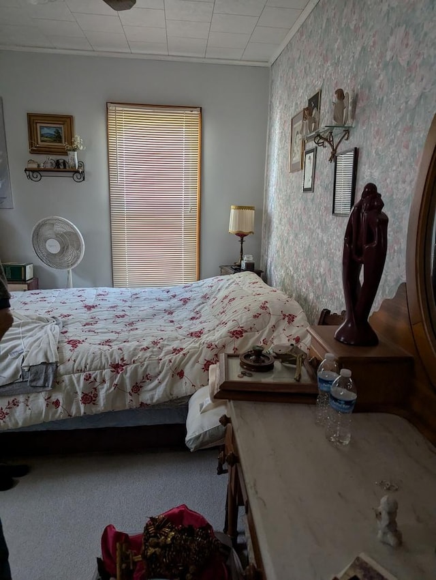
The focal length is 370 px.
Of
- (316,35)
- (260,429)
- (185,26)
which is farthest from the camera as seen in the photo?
(185,26)

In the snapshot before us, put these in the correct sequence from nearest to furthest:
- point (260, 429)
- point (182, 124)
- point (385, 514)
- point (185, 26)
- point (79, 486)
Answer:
point (385, 514), point (260, 429), point (79, 486), point (185, 26), point (182, 124)

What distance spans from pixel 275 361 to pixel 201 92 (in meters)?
3.25

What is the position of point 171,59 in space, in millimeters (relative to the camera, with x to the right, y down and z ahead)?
(-446, -2203, 3539)

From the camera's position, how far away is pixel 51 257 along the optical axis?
11.3 ft

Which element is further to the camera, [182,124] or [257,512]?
[182,124]

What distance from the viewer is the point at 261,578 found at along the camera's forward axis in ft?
2.24

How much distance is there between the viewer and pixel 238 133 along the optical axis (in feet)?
12.4

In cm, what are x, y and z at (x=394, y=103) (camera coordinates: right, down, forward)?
(69, -73, 144)

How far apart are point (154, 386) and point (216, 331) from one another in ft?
1.45

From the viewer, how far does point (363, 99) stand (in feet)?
5.57

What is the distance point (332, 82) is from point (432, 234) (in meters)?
1.47

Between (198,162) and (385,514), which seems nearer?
(385,514)

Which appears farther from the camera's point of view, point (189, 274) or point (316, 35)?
point (189, 274)

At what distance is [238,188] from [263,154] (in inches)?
16.9

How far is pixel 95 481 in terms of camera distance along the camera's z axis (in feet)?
5.93

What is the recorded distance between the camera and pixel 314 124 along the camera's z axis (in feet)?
7.42

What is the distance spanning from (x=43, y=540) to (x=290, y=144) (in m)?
2.91

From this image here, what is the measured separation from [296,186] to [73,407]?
211 cm

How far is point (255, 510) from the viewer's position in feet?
2.40

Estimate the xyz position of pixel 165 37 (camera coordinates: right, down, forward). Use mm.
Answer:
(-445, -2128, 3123)

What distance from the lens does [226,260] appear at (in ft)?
13.3

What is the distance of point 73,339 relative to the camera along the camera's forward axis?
204cm
